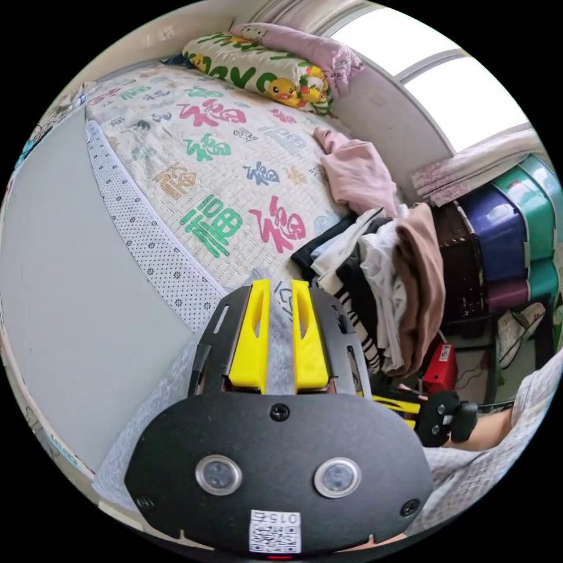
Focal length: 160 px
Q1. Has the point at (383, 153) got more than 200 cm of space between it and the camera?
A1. no

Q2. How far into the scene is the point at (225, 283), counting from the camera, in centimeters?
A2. 30.7 cm

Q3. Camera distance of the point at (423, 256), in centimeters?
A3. 22.0 cm

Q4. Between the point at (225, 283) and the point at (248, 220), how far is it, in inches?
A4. 6.1 in

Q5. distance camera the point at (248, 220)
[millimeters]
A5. 357 mm

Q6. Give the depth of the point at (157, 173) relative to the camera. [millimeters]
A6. 265 mm

